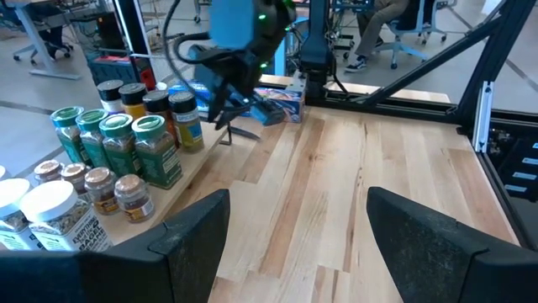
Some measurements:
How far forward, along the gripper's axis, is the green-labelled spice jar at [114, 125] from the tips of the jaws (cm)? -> Around 26.6 centimetres.
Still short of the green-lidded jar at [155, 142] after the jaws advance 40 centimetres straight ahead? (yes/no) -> No.
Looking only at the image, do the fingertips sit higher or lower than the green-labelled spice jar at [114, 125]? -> Lower.
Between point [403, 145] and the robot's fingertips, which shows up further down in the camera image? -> The robot's fingertips.
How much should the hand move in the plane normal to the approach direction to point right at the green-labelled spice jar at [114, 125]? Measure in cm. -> 22.6 centimetres to the left and 3.5 centimetres down.
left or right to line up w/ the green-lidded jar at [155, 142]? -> Left.
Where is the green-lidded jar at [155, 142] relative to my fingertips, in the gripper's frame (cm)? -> 17.1 centimetres to the left, 5.9 centimetres down and 26.3 centimetres forward.
